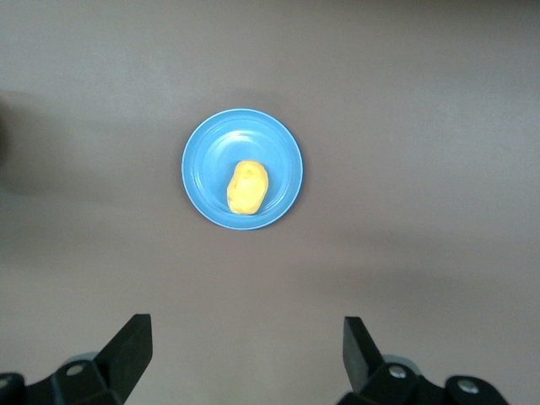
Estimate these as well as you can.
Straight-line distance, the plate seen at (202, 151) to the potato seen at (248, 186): ten centimetres.
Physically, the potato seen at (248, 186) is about nine centimetres in length.
